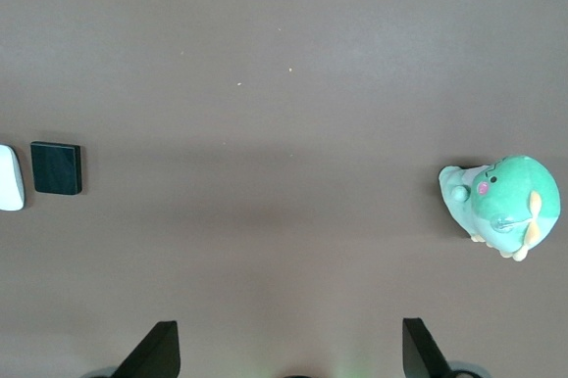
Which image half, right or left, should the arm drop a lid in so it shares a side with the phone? left
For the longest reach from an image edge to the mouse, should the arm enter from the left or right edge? right
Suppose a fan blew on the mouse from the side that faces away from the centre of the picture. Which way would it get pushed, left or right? right
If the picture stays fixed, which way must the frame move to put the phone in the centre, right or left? left
